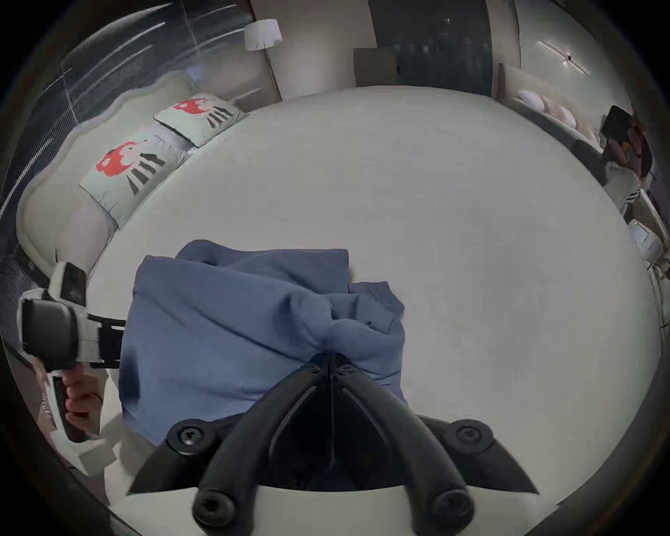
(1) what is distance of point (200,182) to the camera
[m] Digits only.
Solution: 0.348
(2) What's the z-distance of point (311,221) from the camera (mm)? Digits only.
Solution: 192
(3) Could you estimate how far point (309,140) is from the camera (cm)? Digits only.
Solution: 32.8
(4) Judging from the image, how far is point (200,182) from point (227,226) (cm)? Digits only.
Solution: 25.0
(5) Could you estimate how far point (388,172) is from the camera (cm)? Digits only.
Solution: 21.9
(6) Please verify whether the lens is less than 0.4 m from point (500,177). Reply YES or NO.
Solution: YES.
